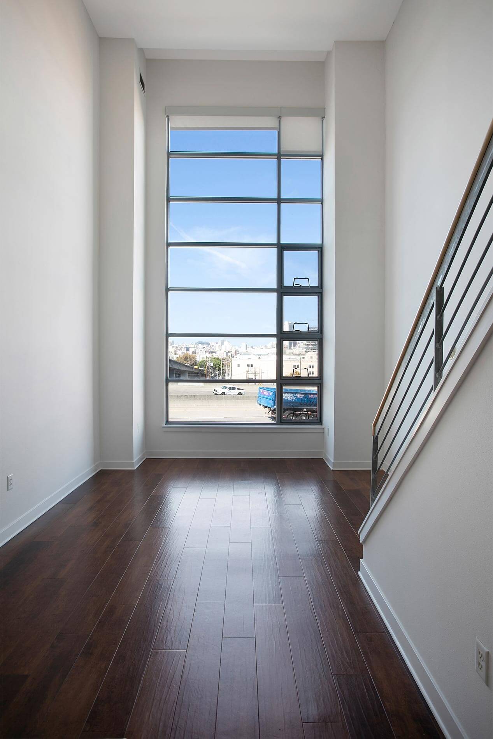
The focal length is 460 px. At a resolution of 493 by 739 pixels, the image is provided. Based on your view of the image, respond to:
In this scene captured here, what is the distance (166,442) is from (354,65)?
4.94m

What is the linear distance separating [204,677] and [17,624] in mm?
993

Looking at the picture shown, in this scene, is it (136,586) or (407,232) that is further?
(407,232)

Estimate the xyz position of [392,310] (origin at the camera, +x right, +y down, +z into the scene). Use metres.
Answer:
(1.60, -0.65, 5.01)

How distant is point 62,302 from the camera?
413 cm

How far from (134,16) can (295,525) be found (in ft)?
17.4

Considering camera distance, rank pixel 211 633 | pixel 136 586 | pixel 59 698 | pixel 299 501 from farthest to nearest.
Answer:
pixel 299 501 → pixel 136 586 → pixel 211 633 → pixel 59 698

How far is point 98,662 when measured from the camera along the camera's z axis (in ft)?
6.40

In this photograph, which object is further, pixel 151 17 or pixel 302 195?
pixel 302 195

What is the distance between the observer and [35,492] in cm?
364

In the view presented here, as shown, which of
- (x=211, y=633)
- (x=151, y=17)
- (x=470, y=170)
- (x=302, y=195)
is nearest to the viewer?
(x=211, y=633)

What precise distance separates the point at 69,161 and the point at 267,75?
2.91 meters

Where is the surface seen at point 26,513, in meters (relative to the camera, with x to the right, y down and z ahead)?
(-1.68, 1.10, 3.48)

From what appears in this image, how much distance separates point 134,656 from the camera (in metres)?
2.00

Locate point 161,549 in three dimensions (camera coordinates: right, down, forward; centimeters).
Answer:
(-58, 122, 309)

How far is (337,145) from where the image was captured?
5211 millimetres

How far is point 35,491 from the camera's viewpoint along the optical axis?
3.64m

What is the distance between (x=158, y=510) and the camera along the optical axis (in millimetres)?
3857

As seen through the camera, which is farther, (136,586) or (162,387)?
(162,387)

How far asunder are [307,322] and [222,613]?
4.13 meters

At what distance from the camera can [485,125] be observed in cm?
307

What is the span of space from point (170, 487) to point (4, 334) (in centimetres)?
215

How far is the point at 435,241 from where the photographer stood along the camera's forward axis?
3918 millimetres
